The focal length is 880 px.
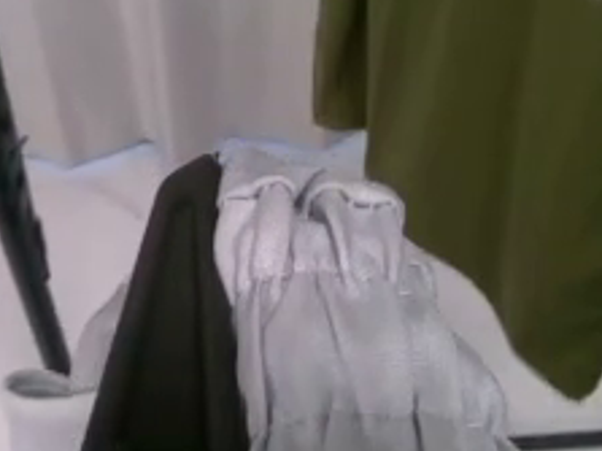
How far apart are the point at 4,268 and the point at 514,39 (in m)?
0.886

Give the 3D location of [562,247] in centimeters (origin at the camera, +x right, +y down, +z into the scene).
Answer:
(15.7, 1.3, 57.5)

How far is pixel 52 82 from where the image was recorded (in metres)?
1.240

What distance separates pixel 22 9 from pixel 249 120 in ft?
1.311

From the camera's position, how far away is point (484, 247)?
0.696 m

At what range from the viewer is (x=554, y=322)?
62.0 cm

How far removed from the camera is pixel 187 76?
125.6cm

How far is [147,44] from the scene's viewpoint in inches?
47.98

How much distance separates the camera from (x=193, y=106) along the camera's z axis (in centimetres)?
129.6

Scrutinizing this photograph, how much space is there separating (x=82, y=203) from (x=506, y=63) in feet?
2.842

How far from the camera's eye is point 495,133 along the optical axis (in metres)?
0.641

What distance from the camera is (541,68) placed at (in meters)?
0.555

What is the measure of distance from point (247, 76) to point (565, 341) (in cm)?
79.9

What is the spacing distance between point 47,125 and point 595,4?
3.215ft

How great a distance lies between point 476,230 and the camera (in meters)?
0.697

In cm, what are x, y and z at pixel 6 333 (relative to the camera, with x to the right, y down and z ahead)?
(-40.8, 15.0, 115.9)

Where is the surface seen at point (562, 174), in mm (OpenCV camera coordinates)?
(150, -30, 549)
